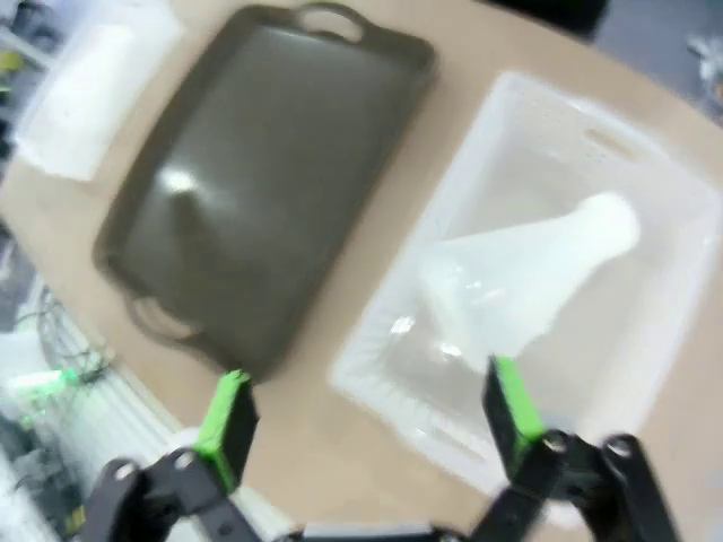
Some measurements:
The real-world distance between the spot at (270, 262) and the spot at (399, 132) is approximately 178 mm.
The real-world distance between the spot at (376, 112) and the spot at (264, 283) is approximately 206 mm.
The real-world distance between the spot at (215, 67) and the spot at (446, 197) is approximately 352 mm.
